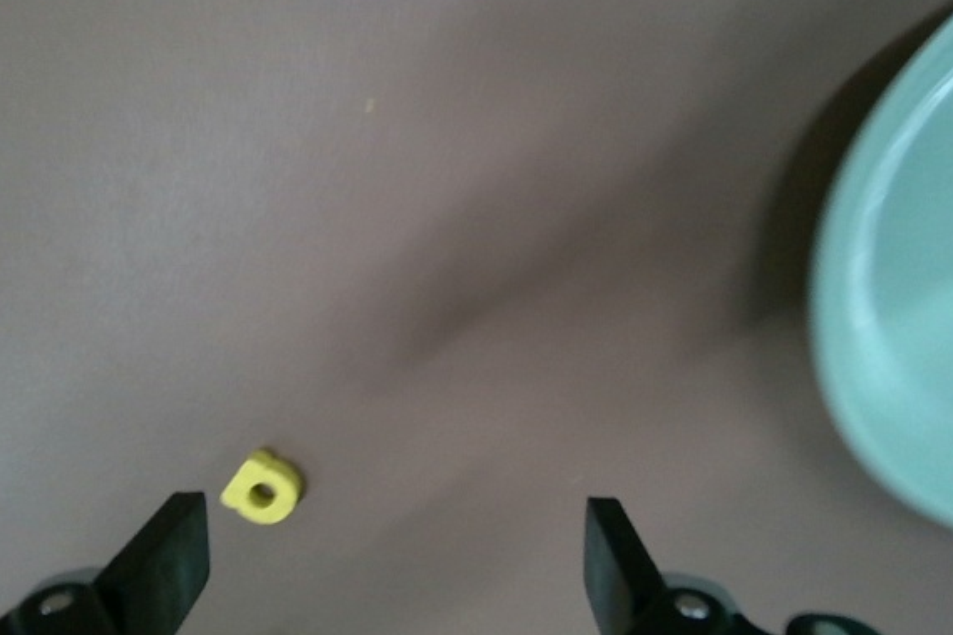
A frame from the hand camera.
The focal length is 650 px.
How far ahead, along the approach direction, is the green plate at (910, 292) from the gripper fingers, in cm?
It's 4.4 cm.
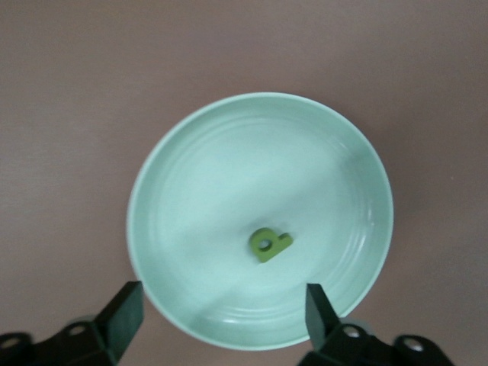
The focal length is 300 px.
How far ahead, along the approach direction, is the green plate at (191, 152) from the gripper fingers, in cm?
It's 6.2 cm.
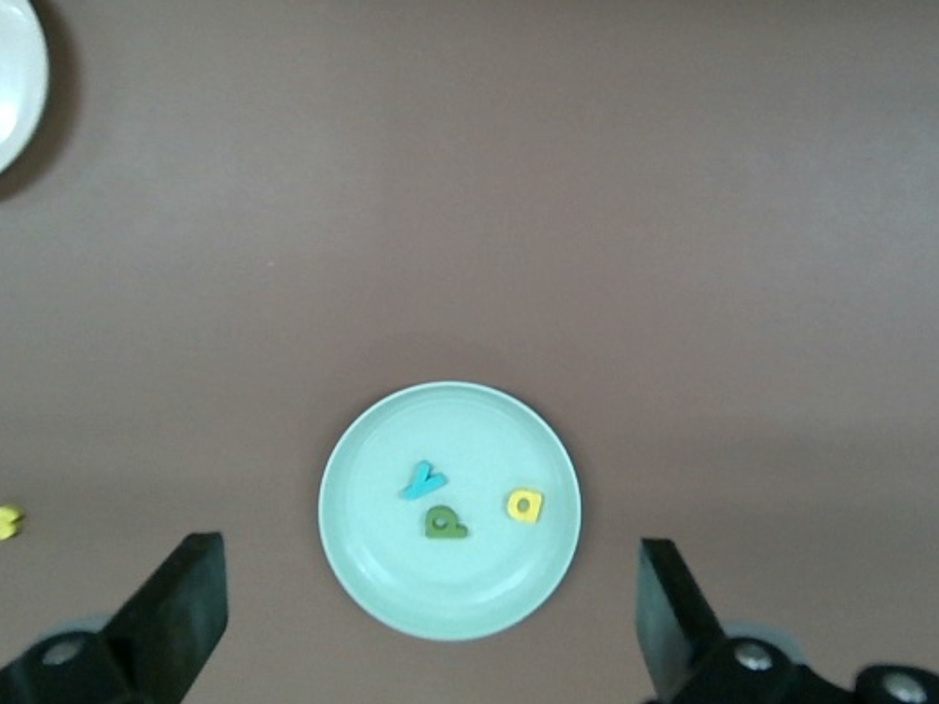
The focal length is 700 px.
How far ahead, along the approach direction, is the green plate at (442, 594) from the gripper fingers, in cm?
It's 35.9 cm.
